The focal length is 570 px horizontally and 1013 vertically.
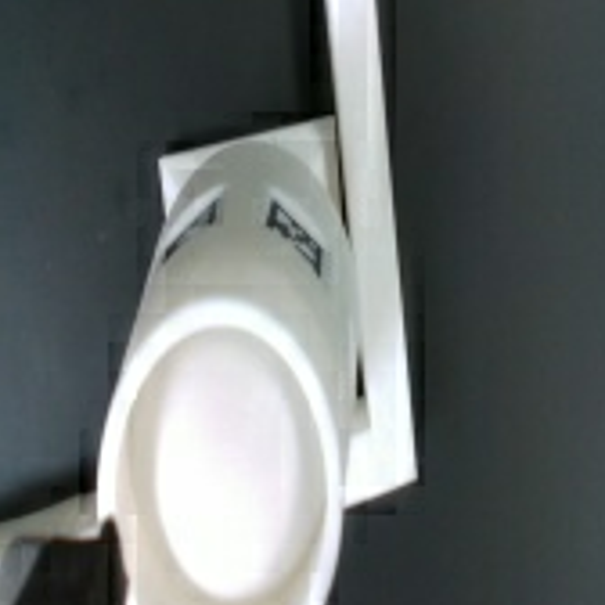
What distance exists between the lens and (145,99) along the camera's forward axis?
28.3 centimetres

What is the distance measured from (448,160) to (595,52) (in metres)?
0.082

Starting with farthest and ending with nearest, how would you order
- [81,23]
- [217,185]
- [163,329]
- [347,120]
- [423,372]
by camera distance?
[423,372], [81,23], [347,120], [217,185], [163,329]

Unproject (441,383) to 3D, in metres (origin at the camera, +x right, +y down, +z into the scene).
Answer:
(0.075, 0.025, 0.304)

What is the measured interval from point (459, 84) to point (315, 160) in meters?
0.078

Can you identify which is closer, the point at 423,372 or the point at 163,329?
the point at 163,329

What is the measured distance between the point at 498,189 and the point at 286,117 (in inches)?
4.44

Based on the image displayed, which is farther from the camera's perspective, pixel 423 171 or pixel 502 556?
pixel 502 556

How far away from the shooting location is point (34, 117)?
0.284m

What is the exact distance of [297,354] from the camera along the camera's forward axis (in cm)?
14.5

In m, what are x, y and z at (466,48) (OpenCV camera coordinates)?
(0.083, -0.073, 0.282)

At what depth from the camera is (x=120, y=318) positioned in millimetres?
297

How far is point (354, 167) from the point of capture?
0.846 ft

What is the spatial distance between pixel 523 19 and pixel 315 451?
196 mm

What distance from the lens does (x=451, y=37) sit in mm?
281

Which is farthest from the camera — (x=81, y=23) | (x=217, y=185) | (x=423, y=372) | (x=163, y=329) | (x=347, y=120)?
(x=423, y=372)

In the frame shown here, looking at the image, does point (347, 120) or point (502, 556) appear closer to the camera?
point (347, 120)

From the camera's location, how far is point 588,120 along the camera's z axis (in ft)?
0.942

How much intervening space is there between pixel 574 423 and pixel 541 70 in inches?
4.39

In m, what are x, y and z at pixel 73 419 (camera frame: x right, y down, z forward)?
(-0.117, 0.034, 0.303)

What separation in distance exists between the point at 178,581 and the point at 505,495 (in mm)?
214

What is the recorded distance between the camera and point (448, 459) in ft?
1.016

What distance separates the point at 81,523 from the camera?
0.285 meters
